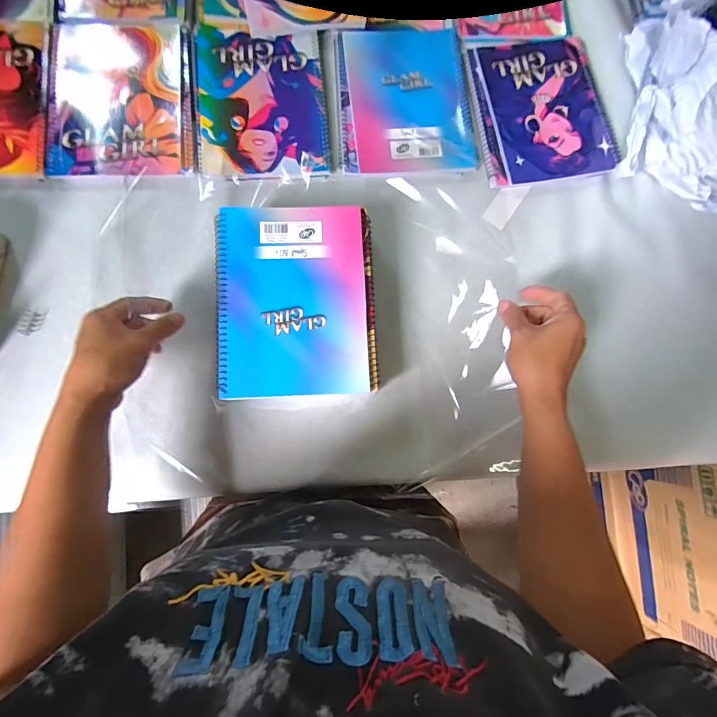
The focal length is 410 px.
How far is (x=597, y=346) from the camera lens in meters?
0.491

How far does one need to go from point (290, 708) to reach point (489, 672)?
89 millimetres

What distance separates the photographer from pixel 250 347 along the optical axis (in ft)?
1.339

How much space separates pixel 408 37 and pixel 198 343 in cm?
47.4

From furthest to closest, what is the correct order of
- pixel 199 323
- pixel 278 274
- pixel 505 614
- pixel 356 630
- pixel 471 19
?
pixel 471 19 > pixel 199 323 > pixel 278 274 > pixel 505 614 > pixel 356 630

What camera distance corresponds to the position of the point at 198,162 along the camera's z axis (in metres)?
0.484

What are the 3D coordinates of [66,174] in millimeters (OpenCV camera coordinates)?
(-330, -208, 468)

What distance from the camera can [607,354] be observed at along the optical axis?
1.599 feet

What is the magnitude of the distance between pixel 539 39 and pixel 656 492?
72.3cm

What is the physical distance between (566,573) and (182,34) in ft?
2.287

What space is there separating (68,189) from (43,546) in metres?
0.387

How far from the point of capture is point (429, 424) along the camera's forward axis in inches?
18.03

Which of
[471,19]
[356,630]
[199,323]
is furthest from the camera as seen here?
[471,19]

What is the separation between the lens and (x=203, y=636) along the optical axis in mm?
196

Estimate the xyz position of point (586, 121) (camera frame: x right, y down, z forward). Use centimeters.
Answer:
(29.2, -30.2, 52.9)

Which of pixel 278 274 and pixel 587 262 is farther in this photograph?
pixel 587 262

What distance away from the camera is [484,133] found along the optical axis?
1.710 ft

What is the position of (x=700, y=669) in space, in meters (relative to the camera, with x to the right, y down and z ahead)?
(0.192, 0.175, 0.232)

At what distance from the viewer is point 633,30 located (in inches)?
21.49

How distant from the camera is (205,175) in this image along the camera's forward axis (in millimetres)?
485

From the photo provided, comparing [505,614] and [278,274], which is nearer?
[505,614]

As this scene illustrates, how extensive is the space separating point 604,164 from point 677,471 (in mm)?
493

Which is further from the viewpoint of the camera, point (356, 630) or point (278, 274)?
point (278, 274)
